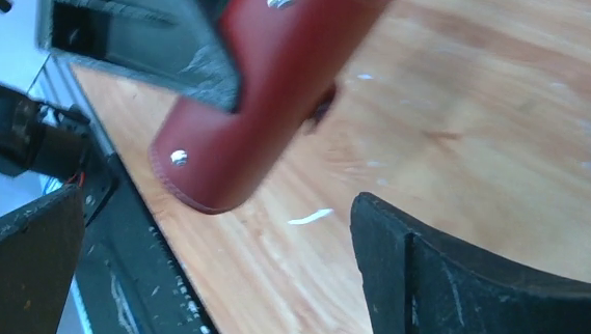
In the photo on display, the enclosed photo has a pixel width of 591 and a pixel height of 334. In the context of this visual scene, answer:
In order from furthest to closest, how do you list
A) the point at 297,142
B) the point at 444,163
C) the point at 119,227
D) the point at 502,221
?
the point at 119,227
the point at 297,142
the point at 444,163
the point at 502,221

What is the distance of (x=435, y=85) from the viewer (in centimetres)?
28.9

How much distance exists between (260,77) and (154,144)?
61mm

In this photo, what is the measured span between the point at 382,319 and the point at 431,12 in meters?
0.243

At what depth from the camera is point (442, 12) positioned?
0.300 m

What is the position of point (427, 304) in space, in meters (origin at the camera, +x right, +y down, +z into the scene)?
(0.026, 0.027, 0.095)

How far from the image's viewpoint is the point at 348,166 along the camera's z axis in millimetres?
309

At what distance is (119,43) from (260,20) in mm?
61

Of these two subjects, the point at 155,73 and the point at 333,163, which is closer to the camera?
the point at 155,73

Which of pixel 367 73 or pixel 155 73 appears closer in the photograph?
pixel 155 73

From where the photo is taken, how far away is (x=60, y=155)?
48.5cm

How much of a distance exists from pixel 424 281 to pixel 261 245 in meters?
0.245

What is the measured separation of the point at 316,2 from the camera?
128mm

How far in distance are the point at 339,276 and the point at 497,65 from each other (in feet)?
0.513

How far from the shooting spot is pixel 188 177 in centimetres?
16.6

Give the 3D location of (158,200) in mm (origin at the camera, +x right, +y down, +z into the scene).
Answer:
(-133, 33, 421)

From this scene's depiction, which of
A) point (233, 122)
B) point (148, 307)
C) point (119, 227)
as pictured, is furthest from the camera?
point (119, 227)

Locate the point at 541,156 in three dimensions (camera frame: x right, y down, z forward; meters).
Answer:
(0.124, -0.006, 0.245)

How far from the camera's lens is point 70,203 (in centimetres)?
12.8

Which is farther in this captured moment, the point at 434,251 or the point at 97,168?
the point at 97,168

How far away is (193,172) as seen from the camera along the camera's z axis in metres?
0.165

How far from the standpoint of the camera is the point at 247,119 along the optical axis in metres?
0.150

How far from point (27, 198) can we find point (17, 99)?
0.720 feet
